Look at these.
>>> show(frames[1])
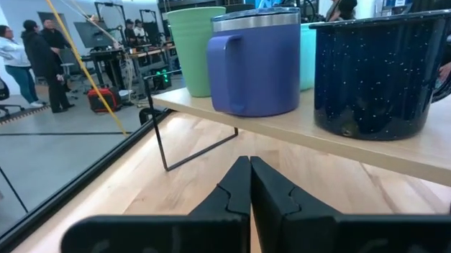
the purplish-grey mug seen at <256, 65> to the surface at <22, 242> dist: 39.6 centimetres
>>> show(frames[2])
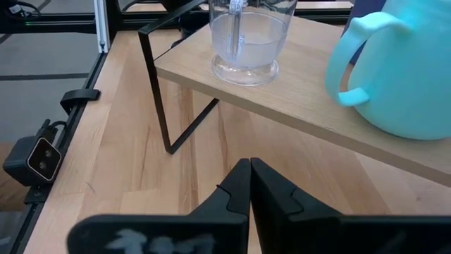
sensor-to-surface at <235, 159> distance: 32.7 centimetres
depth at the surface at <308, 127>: 17.8 centimetres
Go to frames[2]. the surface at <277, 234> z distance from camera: 6.5 centimetres
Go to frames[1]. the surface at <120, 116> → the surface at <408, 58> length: 414.0 centimetres
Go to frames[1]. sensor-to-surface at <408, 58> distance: 15.3 centimetres
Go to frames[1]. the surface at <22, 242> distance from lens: 32.4 centimetres
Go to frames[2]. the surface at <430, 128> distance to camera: 14.7 centimetres
